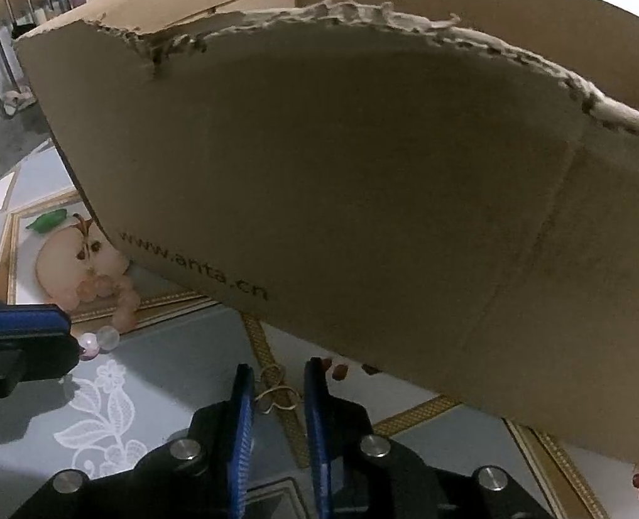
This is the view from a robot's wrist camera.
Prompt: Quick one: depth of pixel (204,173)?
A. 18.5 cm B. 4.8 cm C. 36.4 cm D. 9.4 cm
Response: D

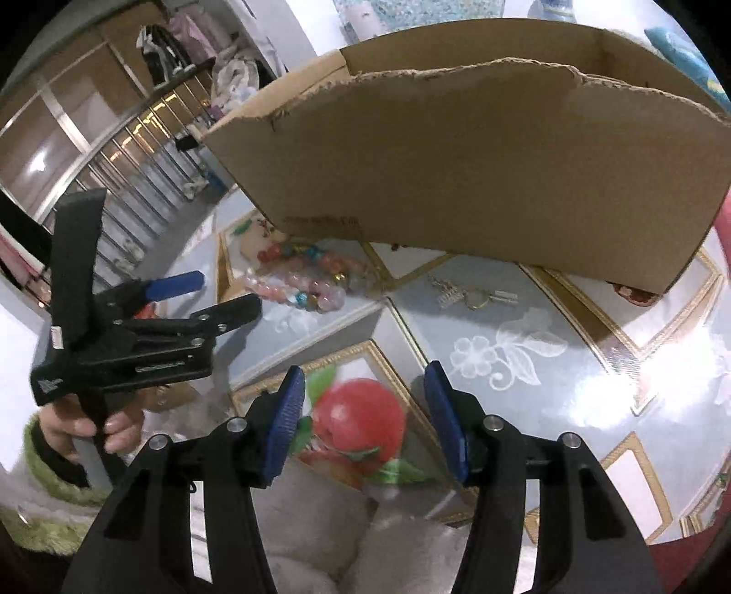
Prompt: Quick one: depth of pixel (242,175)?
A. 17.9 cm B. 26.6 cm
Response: A

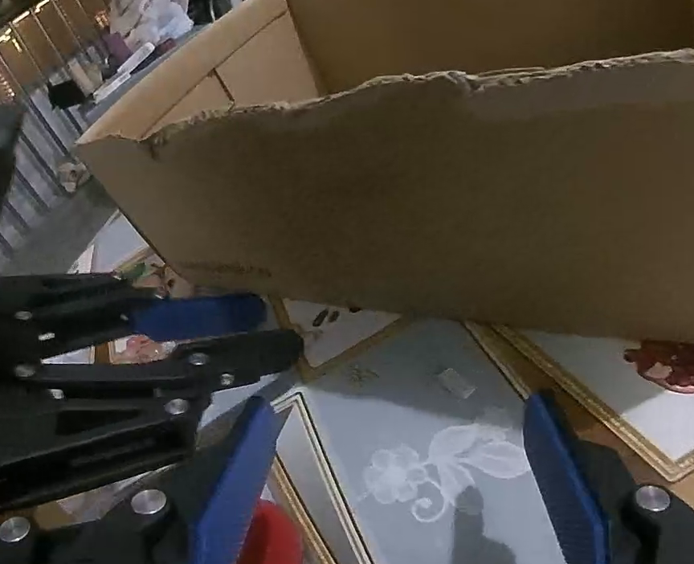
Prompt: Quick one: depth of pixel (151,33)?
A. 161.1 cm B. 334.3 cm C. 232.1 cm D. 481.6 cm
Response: A

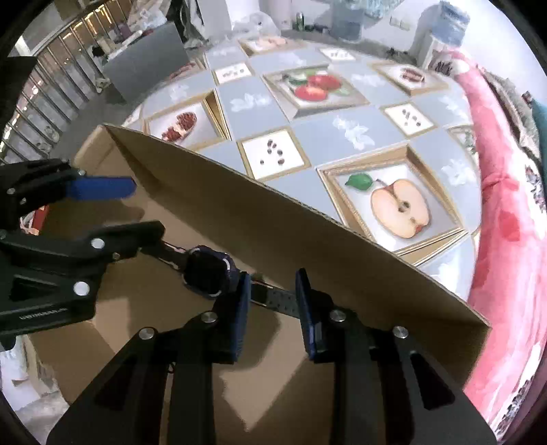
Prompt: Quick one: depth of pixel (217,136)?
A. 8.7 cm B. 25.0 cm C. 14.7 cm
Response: B

